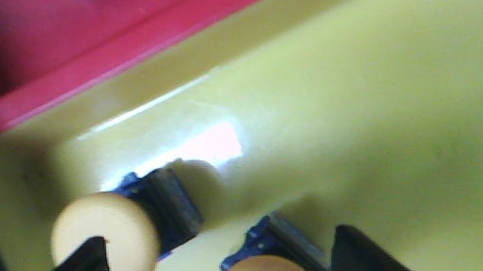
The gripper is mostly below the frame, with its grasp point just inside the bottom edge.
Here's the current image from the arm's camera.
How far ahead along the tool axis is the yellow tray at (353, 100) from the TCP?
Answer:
0.110 m
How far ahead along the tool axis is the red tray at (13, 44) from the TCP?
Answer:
0.145 m
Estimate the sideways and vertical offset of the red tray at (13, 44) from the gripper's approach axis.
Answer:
0.109 m to the left, 0.033 m up
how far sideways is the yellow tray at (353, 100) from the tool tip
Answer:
0.060 m to the right
